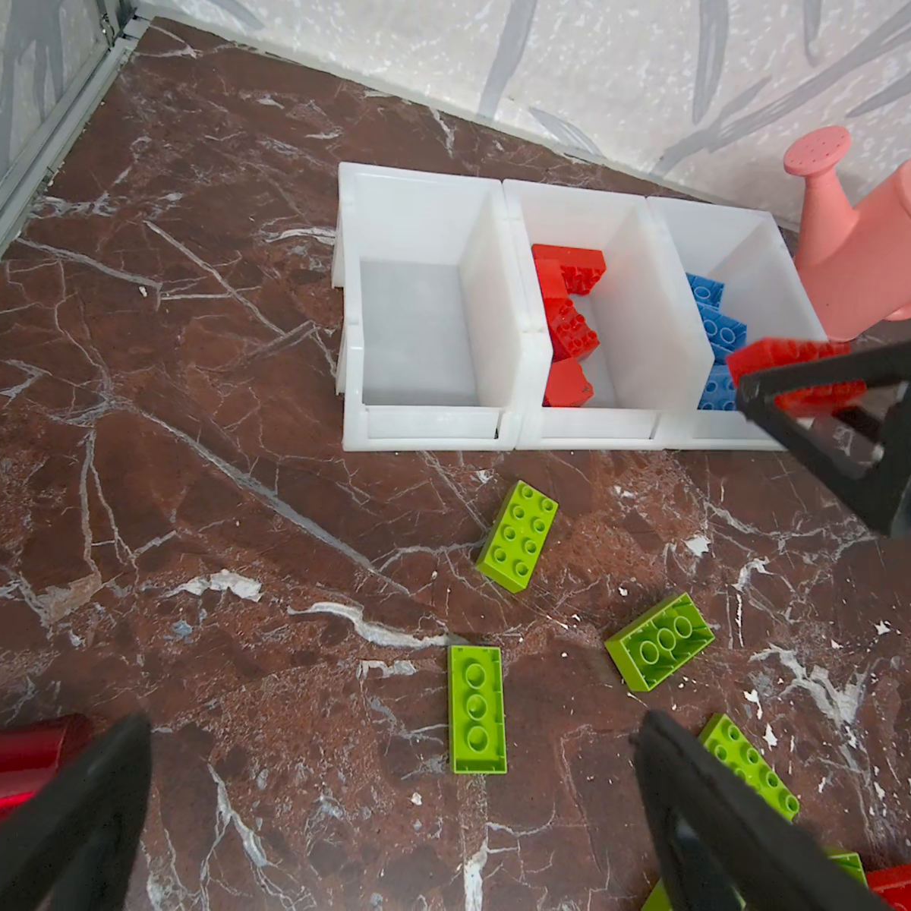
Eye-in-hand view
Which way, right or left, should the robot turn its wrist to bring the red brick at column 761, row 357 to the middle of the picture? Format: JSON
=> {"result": "right"}
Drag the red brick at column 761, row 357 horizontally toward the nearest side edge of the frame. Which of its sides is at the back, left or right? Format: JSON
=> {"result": "left"}
